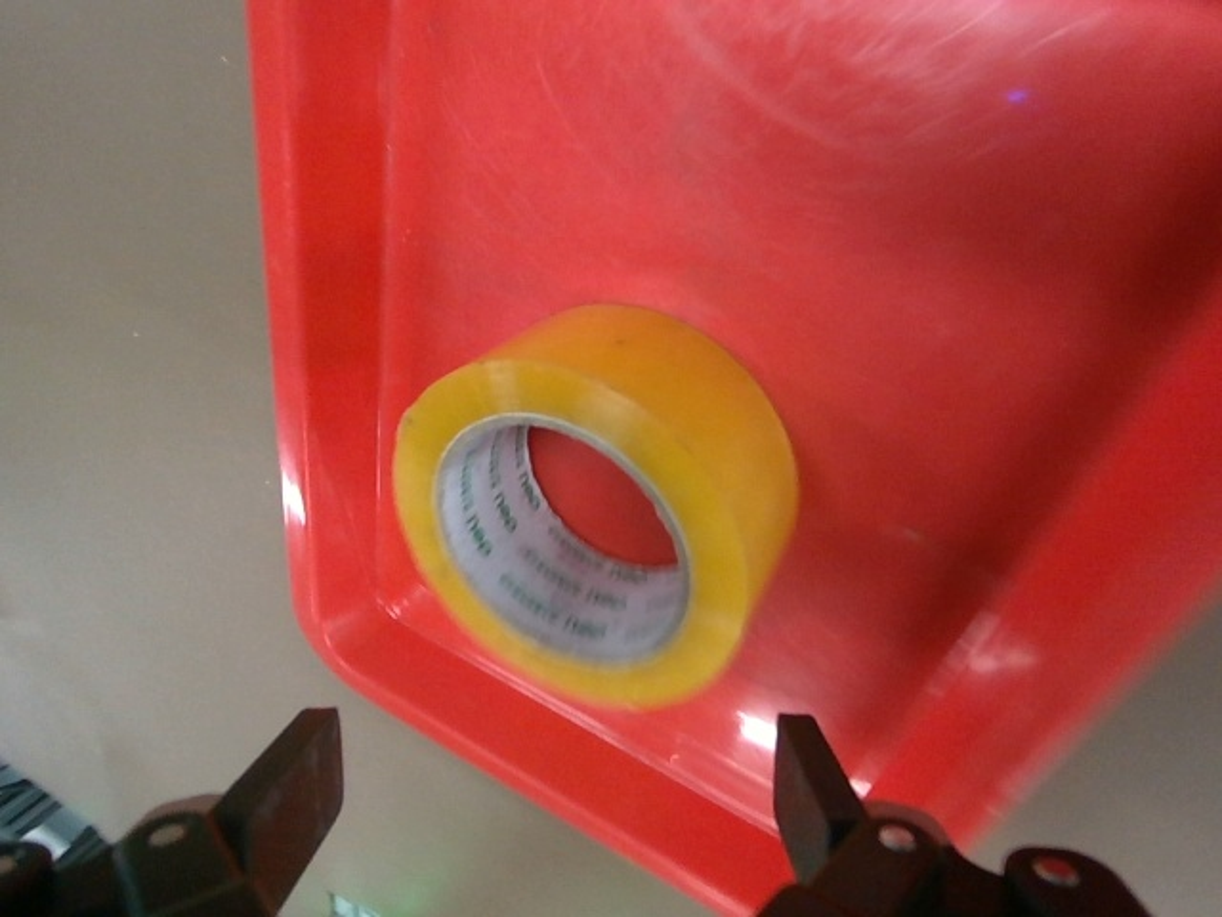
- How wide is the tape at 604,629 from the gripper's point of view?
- about 0.121 m
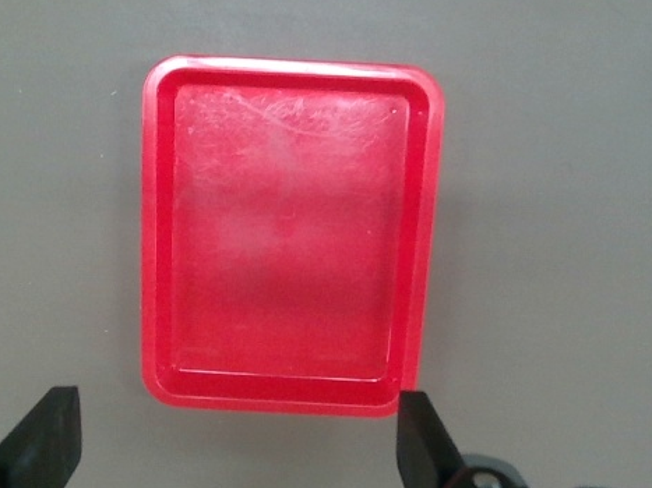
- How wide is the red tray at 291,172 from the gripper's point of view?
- about 0.260 m
